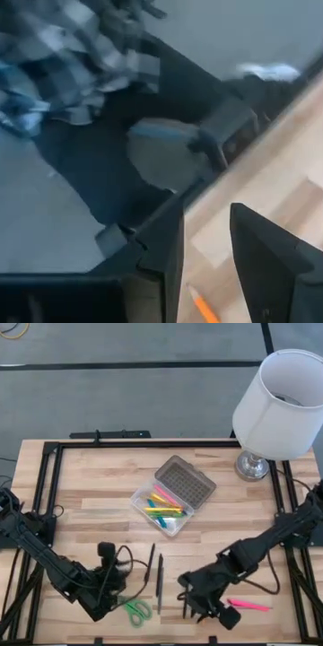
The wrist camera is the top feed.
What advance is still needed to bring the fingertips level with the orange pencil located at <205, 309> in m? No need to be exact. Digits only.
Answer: 0.07
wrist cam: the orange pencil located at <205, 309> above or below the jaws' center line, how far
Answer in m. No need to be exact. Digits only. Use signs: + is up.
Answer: -0.13
